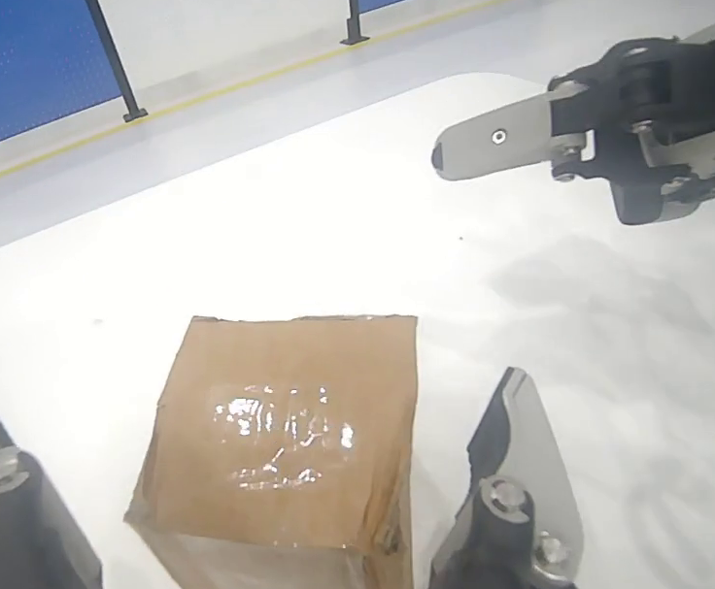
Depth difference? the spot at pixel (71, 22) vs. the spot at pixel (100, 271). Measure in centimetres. 184.8 cm
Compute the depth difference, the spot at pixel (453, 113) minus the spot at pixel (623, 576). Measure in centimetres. 32.6 cm
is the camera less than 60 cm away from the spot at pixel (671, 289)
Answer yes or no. Yes
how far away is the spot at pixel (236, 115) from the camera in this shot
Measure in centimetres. 248.6 cm
